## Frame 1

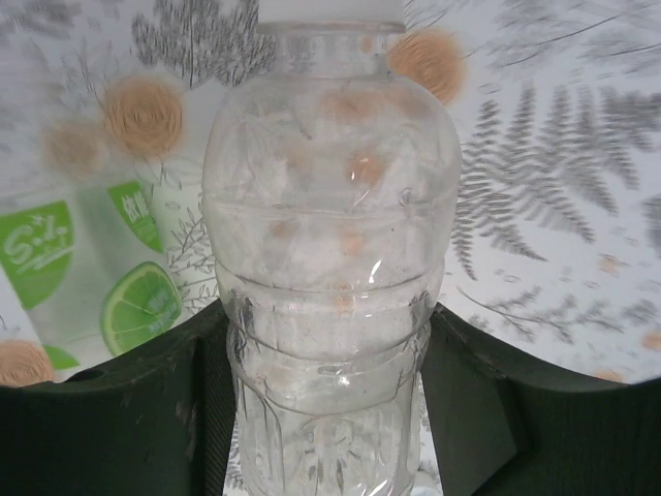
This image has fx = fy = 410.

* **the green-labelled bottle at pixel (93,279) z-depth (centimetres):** 16.9
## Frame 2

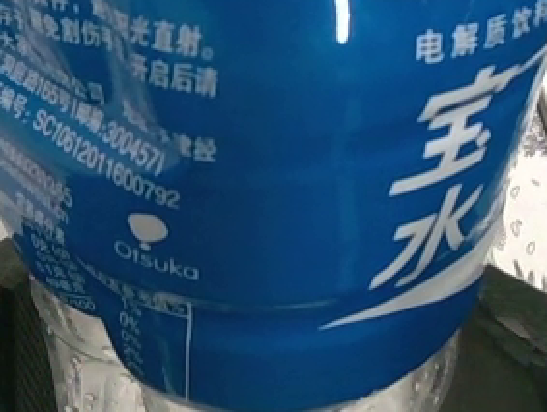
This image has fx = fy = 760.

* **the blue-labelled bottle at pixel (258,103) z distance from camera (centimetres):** 5.8
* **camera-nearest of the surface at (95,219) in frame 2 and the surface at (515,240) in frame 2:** surface at (95,219) in frame 2
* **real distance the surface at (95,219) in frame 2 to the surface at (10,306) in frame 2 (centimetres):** 4.0
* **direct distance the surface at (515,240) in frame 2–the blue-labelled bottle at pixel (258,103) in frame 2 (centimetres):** 30.0
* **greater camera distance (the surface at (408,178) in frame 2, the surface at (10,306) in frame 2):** surface at (10,306) in frame 2
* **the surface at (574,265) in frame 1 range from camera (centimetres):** 24.1
